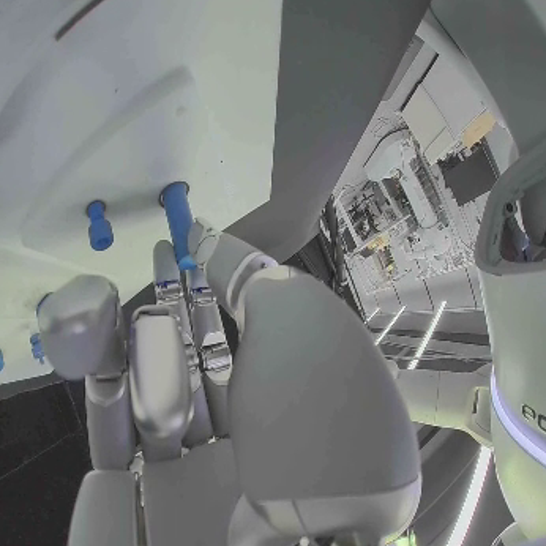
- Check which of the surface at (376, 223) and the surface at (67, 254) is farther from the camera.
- the surface at (376, 223)
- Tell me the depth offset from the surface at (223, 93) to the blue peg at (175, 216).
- 2.1 cm
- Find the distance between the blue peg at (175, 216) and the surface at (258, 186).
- 10.4 cm
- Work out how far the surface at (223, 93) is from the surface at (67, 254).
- 12.2 cm
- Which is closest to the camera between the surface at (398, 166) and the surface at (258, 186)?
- the surface at (258, 186)
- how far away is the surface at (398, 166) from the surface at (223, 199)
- 290.4 cm
